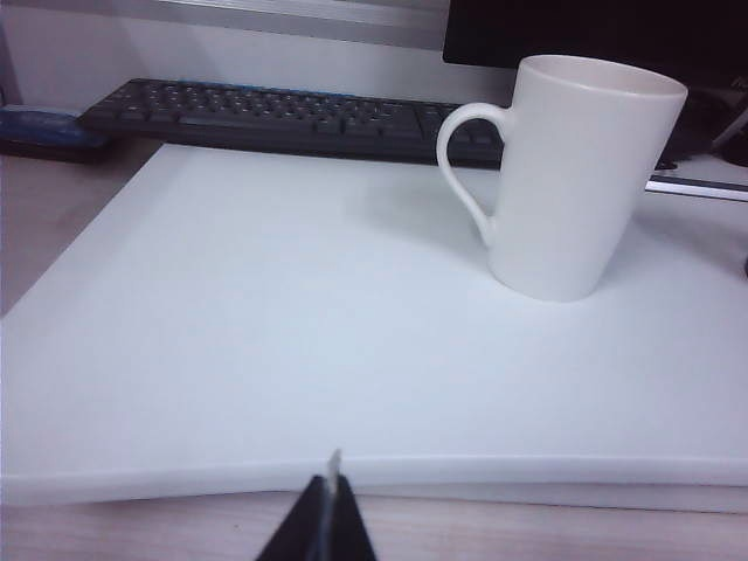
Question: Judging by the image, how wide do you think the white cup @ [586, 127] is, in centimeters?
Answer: Approximately 10.8 cm.

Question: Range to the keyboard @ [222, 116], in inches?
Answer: Approximately 18.2 in.

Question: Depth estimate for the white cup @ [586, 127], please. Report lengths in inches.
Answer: Approximately 9.5 in.

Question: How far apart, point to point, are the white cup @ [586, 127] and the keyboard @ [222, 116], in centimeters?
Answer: Approximately 32.9 cm.

